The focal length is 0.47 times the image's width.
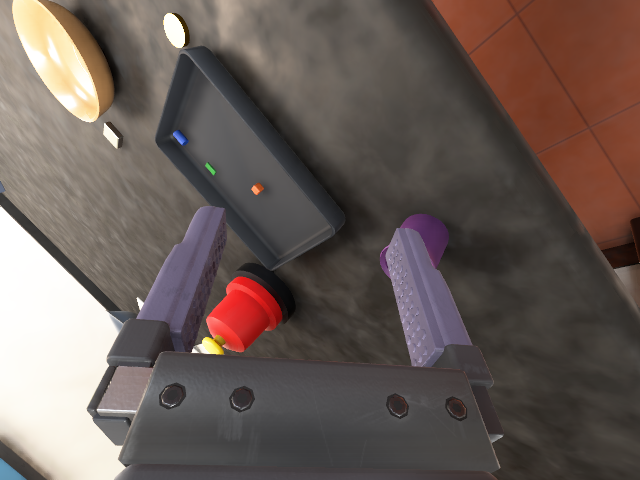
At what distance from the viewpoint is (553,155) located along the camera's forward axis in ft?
2.687

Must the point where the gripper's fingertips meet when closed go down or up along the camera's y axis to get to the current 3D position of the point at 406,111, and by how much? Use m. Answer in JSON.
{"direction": "up", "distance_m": 0.095}

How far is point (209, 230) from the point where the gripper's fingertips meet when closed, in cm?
4.1

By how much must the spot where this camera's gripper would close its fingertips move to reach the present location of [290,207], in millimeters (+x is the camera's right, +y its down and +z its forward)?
(-30, -35, 228)

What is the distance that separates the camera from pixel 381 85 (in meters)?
0.236

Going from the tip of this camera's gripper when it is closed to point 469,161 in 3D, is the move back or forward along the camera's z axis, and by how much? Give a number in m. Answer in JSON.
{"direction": "forward", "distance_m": 0.104}

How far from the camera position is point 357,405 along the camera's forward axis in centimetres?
6.3

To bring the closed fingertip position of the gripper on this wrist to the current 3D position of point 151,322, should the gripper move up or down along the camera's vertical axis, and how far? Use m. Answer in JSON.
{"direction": "down", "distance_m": 0.023}

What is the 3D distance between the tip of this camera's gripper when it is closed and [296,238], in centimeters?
25.6

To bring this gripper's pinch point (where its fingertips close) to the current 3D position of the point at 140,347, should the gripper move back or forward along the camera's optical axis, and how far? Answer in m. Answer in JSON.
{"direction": "back", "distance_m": 0.058}

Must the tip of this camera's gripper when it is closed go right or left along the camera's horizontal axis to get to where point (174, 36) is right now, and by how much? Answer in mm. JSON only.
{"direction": "left", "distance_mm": 140}

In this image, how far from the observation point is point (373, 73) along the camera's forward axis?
0.769ft

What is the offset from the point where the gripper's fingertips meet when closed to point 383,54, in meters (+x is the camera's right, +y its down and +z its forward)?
(0.049, -0.131, 0.093)

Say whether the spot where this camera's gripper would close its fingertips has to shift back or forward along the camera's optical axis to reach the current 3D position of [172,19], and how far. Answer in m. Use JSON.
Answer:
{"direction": "forward", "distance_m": 0.166}

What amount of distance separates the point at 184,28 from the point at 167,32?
0.025 m

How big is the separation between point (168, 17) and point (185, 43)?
0.96 inches

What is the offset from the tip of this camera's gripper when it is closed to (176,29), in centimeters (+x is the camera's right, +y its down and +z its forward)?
(-13.5, -20.1, 17.0)

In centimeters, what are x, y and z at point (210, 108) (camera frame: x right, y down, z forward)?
(-11.8, -14.2, 33.5)

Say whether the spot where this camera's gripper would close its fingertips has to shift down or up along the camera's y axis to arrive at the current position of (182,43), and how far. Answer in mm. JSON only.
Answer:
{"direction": "up", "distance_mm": 191}

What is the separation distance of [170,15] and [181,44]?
2.4 cm
